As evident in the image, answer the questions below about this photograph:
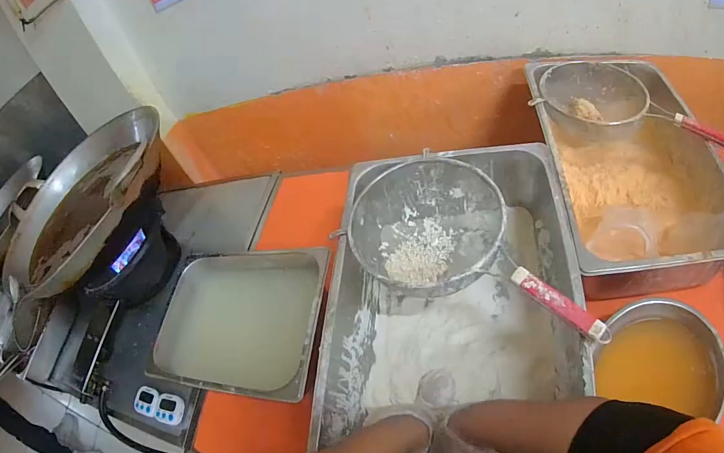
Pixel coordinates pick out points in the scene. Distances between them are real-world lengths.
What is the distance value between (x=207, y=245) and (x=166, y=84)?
49.6cm

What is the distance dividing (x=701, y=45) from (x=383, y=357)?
101.2 centimetres

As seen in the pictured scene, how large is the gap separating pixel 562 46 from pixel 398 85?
0.411 m

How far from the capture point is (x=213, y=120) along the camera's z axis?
3.562 feet

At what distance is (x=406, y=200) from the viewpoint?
0.662 meters

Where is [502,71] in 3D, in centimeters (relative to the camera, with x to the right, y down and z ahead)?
(32.4, -35.9, 82.4)

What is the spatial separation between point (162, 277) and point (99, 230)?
306 mm

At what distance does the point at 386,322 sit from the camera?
0.641m

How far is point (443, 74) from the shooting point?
0.868 metres

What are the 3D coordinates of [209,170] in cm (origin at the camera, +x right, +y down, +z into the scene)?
(-50.4, -18.3, 122.7)

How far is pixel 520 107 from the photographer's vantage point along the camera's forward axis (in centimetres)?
86.9

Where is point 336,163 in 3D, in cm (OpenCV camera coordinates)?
(-7.2, -18.1, 112.9)

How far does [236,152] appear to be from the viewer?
1.170 metres

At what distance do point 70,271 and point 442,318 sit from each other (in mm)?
654

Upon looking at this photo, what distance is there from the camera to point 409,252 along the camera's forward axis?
622 mm

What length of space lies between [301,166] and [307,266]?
1.874ft

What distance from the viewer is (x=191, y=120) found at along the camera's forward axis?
3.585ft

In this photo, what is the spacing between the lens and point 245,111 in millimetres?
1051
